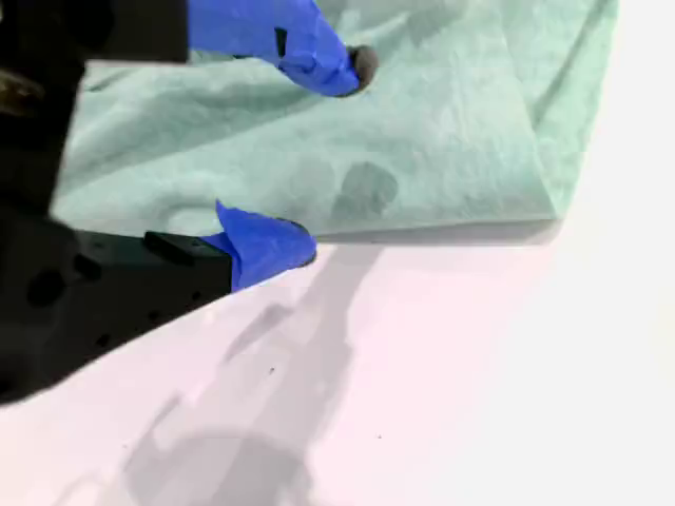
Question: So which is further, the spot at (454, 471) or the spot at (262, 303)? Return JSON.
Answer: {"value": "spot at (262, 303)"}

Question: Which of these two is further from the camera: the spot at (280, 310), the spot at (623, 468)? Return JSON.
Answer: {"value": "spot at (280, 310)"}

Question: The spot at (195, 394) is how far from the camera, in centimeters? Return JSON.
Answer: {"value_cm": 15.2}

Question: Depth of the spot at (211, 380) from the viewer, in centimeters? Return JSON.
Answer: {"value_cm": 15.2}

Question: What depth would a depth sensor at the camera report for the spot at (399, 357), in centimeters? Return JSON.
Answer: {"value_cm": 13.2}

